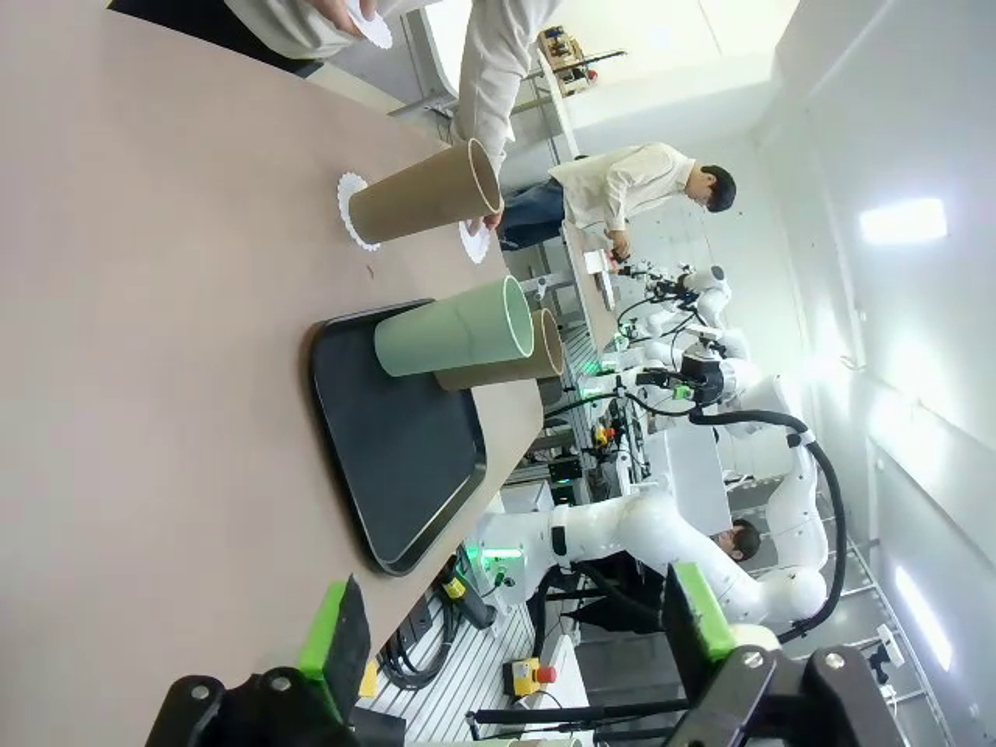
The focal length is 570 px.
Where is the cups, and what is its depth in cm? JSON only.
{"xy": [422, 193], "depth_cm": 57.1}
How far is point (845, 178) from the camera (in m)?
3.161
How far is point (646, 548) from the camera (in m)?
0.939
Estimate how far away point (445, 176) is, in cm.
55.6
